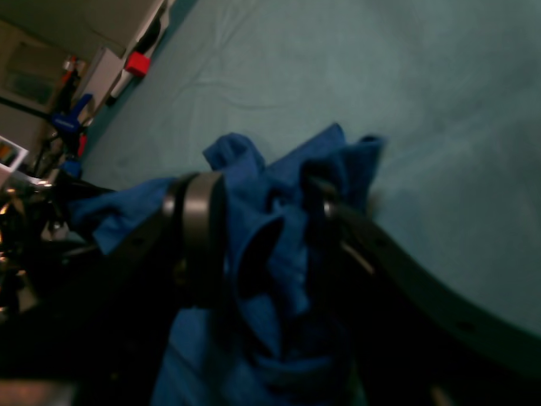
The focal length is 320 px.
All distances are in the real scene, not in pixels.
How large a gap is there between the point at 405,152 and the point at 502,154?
0.04 meters

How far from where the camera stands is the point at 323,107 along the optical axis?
0.758 feet

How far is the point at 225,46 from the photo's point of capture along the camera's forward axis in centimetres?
37.1

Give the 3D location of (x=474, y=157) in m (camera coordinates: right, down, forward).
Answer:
(0.094, -0.021, 0.150)

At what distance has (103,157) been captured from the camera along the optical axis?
0.62m

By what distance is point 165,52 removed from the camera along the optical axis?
0.53 m

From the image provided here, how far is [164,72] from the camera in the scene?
503 mm

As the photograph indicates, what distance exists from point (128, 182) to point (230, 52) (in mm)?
250

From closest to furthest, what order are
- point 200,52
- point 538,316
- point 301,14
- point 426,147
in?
point 538,316 < point 426,147 < point 301,14 < point 200,52

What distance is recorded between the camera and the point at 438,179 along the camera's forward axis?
15.9cm

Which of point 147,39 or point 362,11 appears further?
point 147,39

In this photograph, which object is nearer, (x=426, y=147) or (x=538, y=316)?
(x=538, y=316)

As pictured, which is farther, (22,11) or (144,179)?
(22,11)

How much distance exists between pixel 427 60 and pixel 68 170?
29.77 inches

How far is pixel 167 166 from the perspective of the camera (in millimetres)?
394

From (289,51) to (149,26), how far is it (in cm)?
46.7

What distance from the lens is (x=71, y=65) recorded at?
1.33 m

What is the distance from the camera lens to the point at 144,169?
44.7 centimetres

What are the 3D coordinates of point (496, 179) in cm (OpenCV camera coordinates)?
(9.8, -1.0, 14.2)

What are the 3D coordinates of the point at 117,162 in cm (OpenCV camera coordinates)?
(-26.3, -7.0, 54.8)

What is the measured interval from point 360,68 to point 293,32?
9.9 centimetres

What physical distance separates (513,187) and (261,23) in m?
0.28

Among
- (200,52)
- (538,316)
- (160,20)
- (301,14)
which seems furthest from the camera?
(160,20)
